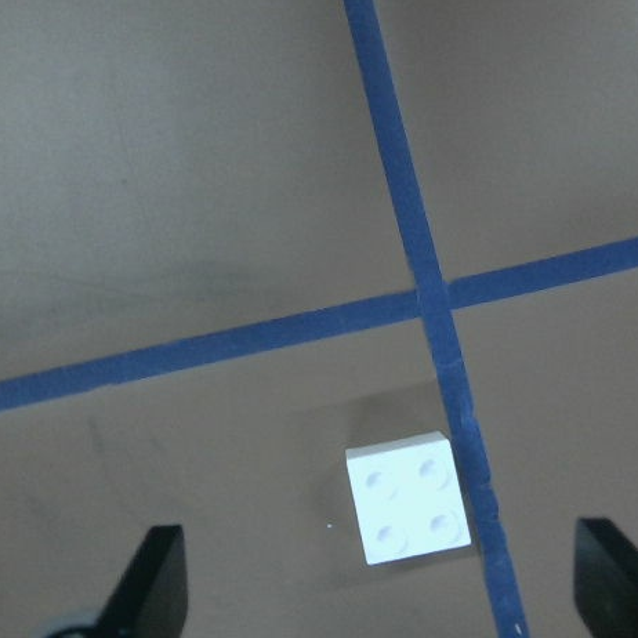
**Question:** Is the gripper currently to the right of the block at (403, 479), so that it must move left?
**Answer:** No

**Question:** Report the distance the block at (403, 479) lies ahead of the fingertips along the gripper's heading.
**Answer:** Something like 3.5 cm.

